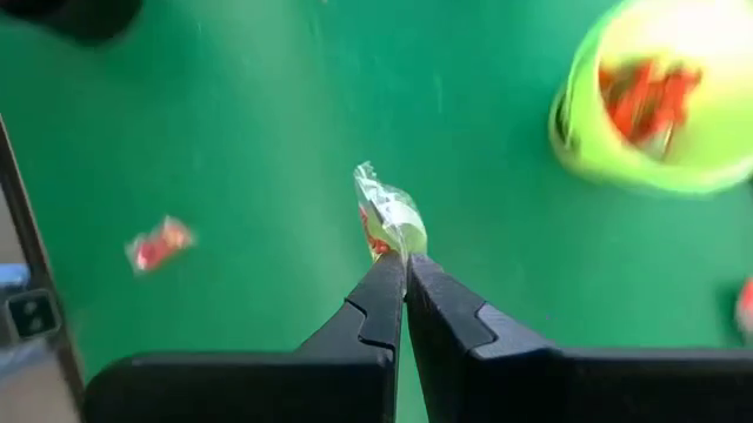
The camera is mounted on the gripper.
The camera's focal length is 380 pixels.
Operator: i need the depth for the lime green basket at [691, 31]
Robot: 306 millimetres
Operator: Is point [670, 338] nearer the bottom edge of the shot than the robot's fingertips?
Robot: yes
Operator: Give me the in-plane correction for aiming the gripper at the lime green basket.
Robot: 247 millimetres right; 84 millimetres up
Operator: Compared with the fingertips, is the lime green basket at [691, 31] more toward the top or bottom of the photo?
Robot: top
